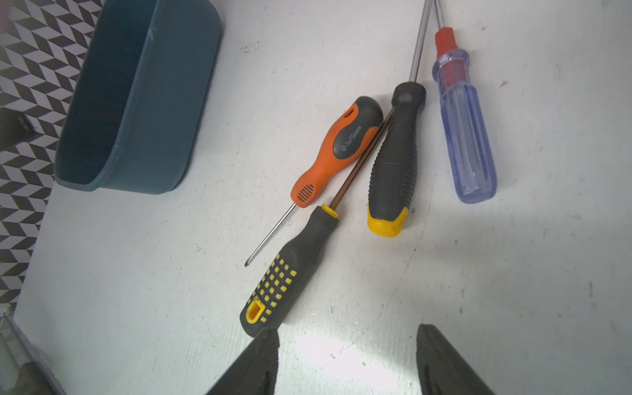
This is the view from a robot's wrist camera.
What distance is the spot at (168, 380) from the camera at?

214 mm.

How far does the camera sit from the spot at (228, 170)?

230 mm.

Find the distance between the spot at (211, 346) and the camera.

196 mm.

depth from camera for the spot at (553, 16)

118 mm.

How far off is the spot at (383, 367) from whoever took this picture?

126 mm.

